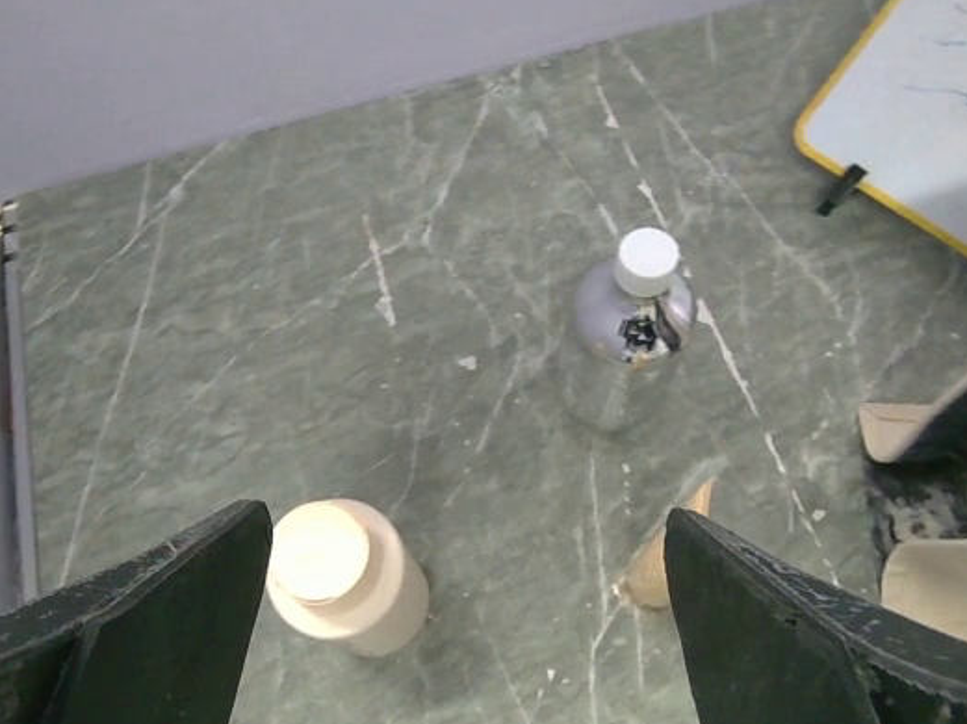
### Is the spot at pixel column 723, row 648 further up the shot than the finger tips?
No.

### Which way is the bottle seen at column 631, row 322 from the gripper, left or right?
The answer is right.

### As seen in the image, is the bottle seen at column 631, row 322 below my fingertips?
No.

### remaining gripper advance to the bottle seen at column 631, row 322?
22.0 cm ahead.

